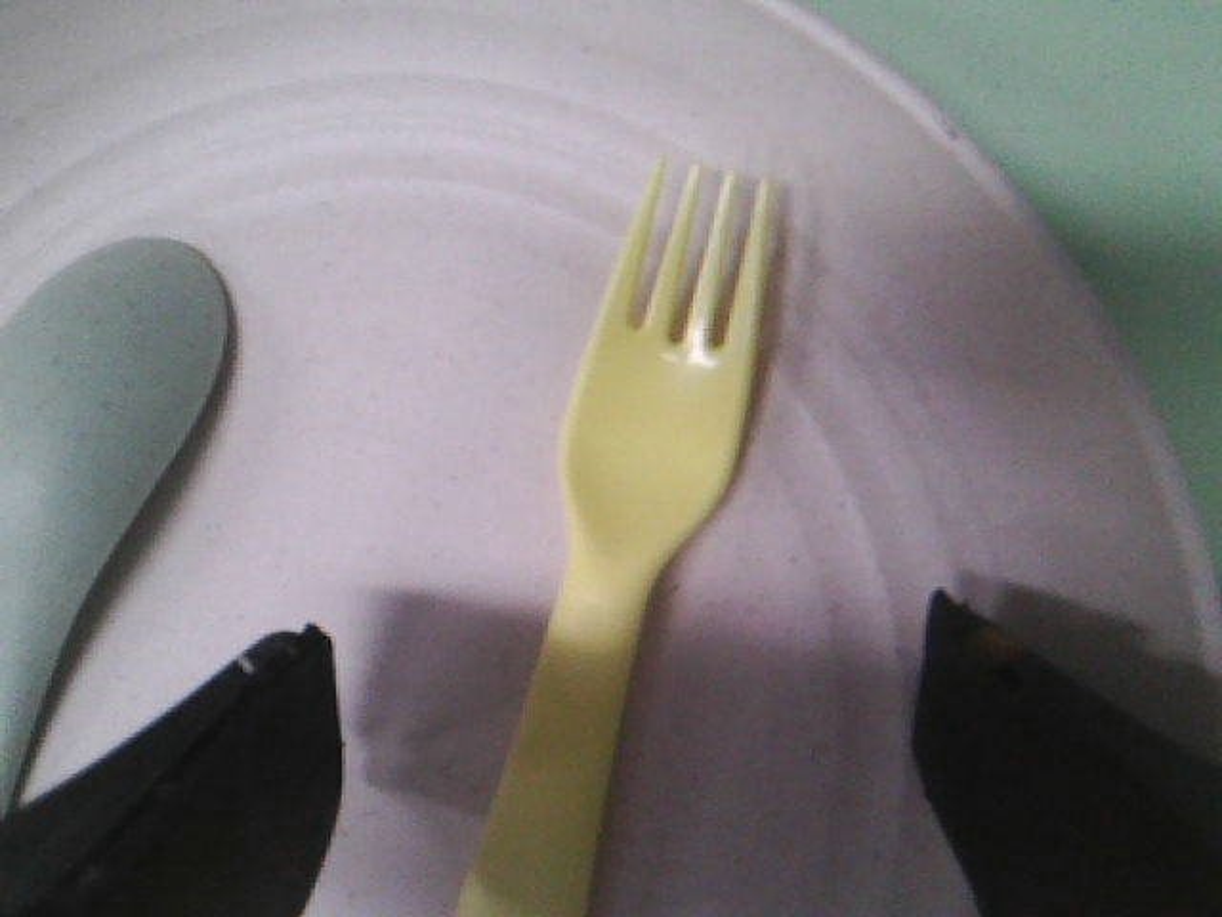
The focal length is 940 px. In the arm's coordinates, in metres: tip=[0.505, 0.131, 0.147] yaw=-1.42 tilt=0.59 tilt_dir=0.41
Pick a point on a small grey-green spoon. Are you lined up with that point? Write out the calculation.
Small grey-green spoon: pixel (111, 354)
Where the gripper would land: (647, 687)
Error right in the image ≈ -0.076 m
Error up in the image ≈ 0.050 m
Image right, in the arm's axes = (cos(yaw), sin(yaw)) = (cos(-1.42), sin(-1.42)) = (0.150, -0.989)
Image up, in the arm's axes = (-sin(yaw), cos(yaw)) = (0.989, 0.150)
Move = error right · image right + error up · image up = -0.076 · (0.150, -0.989) + 0.050 · (0.989, 0.150) = (0.038, 0.083) m
New position = tip + move = (0.505, 0.131) + (0.038, 0.083) = (0.543, 0.214) m
Distance to move = √(0.038² + 0.083²) = 0.091 m
Lined up (within 0.02 m)? 0.091 ≥ 0.02, so no
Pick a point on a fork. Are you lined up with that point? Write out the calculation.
Fork: pixel (655, 419)
Where the gripper would land: (647, 687)
Error right in the image ≈ 0.004 m
Error up in the image ≈ 0.037 m
Image right, in the arm's axes = (cos(yaw), sin(yaw)) = (cos(-1.42), sin(-1.42)) = (0.150, -0.989)
Image up, in the arm's axes = (-sin(yaw), cos(yaw)) = (0.989, 0.150)
Move = error right · image right + error up · image up = 0.004 · (0.150, -0.989) + 0.037 · (0.989, 0.150) = (0.037, 0.002) m
New position = tip + move = (0.505, 0.131) + (0.037, 0.002) = (0.542, 0.133) m
Distance to move = √(0.037² + 0.002²) = 0.037 m
Lined up (within 0.02 m)? 0.037 ≥ 0.02, so no
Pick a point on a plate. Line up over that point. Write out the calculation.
Plate: pixel (409, 180)
Where the gripper would land: (647, 687)
Error right in the image ≈ -0.035 m
Error up in the image ≈ 0.079 m
Image right, in the arm's axes = (cos(yaw), sin(yaw)) = (cos(-1.42), sin(-1.42)) = (0.150, -0.989)
Image up, in the arm's axes = (-sin(yaw), cos(yaw)) = (0.989, 0.150)
Move = error right · image right + error up · image up = -0.035 · (0.150, -0.989) + 0.079 · (0.989, 0.150) = (0.073, 0.046) m
New position = tip + move = (0.505, 0.131) + (0.073, 0.046) = (0.578, 0.177) m
Distance to move = √(0.073² + 0.046²) = 0.086 m
Lined up already (within 0.02 m)? 0.086 ≥ 0.02, so no
